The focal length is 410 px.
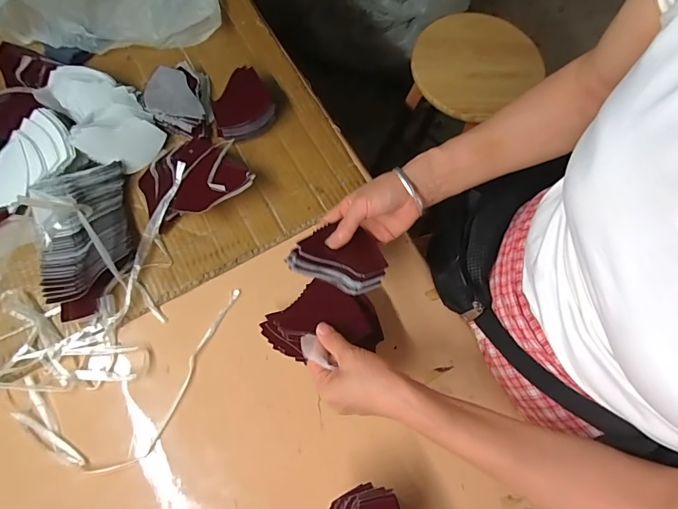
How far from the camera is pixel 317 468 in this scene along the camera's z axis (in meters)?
0.458

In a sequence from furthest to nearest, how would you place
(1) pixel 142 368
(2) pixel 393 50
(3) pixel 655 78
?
(2) pixel 393 50 → (1) pixel 142 368 → (3) pixel 655 78

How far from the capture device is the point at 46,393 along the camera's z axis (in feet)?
1.567

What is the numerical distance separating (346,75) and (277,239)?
1.300 meters

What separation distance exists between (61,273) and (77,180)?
124mm

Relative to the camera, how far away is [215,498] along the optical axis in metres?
0.444

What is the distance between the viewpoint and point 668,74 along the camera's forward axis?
21.4 centimetres

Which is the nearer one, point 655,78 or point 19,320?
point 655,78

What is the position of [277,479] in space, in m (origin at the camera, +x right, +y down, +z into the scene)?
(-0.068, 0.249, 0.453)

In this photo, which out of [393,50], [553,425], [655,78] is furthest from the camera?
[393,50]

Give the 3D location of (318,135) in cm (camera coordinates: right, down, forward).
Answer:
(-3.0, -17.1, 58.9)

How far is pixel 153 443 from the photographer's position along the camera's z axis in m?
0.469

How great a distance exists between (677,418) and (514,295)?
0.552 ft

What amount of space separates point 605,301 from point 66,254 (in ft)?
1.754

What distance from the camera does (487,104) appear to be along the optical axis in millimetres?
851

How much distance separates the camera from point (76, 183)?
51.3 cm

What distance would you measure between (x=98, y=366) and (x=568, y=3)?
216.1 centimetres

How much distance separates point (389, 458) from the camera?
1.513 feet

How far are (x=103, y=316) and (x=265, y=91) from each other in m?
0.369

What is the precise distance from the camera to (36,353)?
478mm

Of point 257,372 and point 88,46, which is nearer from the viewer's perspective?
point 257,372

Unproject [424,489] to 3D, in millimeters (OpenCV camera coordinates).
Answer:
(93, 257, 447)

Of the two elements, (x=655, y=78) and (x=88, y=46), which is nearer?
(x=655, y=78)
